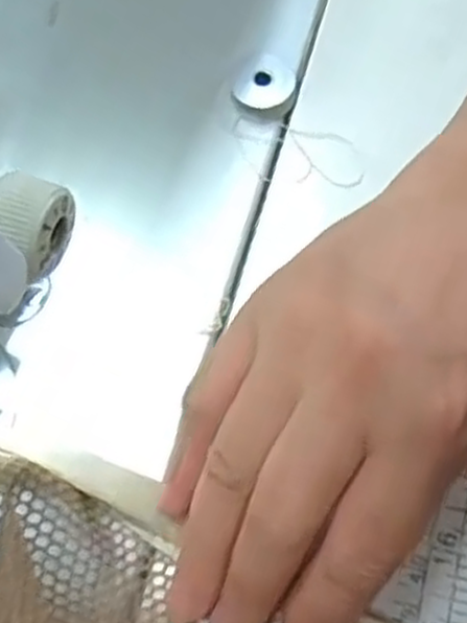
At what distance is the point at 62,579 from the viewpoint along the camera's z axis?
250 millimetres

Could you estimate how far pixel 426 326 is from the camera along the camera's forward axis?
20.5cm

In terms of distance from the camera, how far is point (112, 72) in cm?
31.4

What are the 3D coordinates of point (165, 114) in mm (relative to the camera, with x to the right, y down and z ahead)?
(-26, -76, 311)

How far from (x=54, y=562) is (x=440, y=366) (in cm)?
12.6

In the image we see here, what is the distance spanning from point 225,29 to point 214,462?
17.9cm

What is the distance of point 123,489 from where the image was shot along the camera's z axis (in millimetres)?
263

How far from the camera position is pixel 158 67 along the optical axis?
1.038 ft

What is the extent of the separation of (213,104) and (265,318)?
11.7 cm

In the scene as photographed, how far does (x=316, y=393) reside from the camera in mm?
206

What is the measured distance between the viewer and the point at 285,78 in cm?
30.0

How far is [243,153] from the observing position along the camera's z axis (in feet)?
0.999

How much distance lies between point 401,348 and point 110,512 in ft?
0.367

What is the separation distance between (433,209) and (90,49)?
0.517 feet

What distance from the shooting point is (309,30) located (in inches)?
12.31

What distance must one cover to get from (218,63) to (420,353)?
0.165 metres

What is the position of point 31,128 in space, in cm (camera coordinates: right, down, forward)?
(-7.3, -6.9, 30.7)

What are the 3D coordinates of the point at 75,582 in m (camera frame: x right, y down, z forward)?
(-0.043, 0.075, 0.250)
